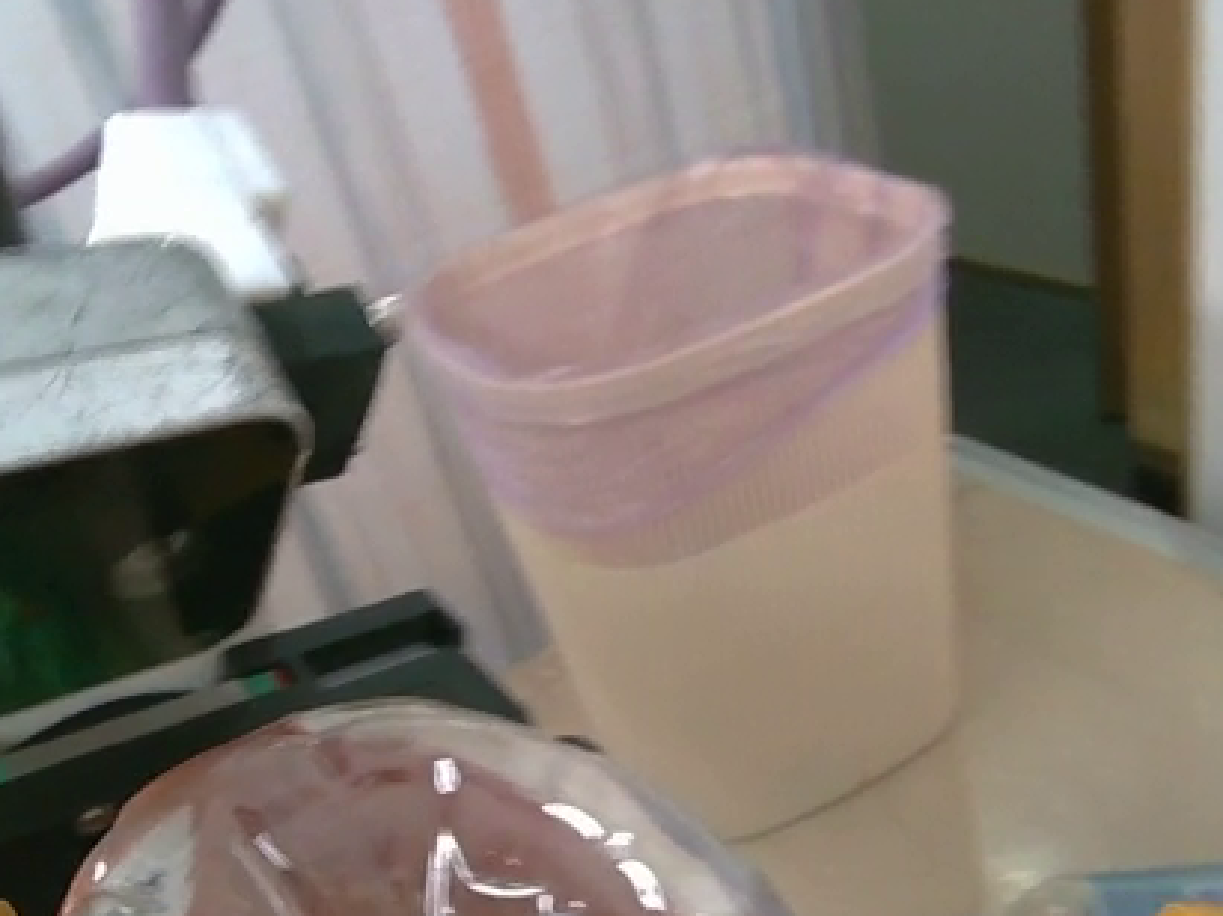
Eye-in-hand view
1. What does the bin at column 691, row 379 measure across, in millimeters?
222 mm
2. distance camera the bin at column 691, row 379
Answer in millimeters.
478 mm
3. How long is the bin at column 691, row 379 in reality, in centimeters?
36.4 cm
